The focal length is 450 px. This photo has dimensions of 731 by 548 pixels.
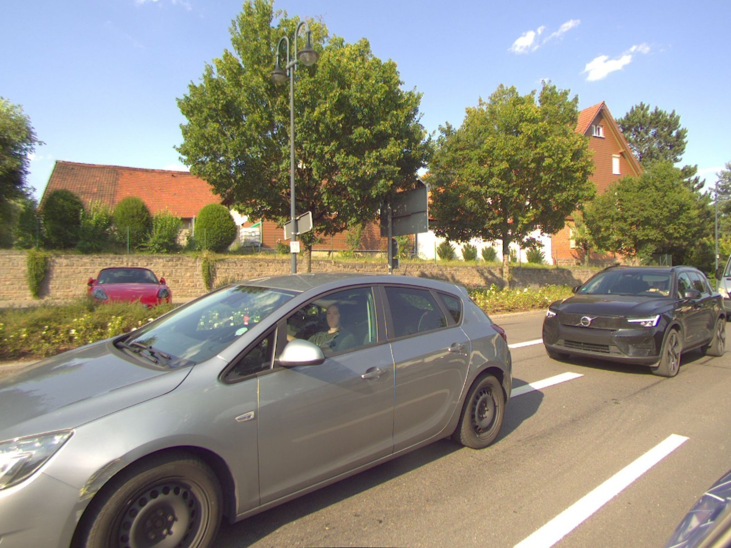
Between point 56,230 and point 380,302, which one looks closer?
point 380,302

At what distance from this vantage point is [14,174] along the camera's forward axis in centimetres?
1903

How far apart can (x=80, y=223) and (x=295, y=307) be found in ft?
69.6

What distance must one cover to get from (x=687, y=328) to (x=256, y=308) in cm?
671

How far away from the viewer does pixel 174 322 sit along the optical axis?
338 centimetres

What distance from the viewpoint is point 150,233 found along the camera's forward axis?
70.7 ft

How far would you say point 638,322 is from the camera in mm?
6687

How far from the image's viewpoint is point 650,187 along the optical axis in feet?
75.5

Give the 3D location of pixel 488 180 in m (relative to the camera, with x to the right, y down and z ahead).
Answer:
(4.49, -3.31, 16.74)

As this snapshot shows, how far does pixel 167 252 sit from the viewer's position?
21.7 meters

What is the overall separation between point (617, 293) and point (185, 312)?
6.69 meters

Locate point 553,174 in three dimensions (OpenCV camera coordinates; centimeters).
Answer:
(697, -355, 1693)

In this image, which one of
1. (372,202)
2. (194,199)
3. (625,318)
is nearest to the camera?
(625,318)

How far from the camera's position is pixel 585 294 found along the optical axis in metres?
7.65

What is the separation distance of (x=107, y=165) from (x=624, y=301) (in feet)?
145

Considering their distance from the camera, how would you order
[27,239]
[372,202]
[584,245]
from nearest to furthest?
1. [372,202]
2. [27,239]
3. [584,245]

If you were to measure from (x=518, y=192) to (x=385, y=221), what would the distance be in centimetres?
677

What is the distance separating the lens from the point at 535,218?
827 inches

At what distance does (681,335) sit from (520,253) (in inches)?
1093

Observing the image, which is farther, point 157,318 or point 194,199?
point 194,199

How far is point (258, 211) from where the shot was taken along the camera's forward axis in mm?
13872

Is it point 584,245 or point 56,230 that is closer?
point 56,230

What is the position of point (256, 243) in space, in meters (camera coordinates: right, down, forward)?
(-6.20, -1.69, 25.73)
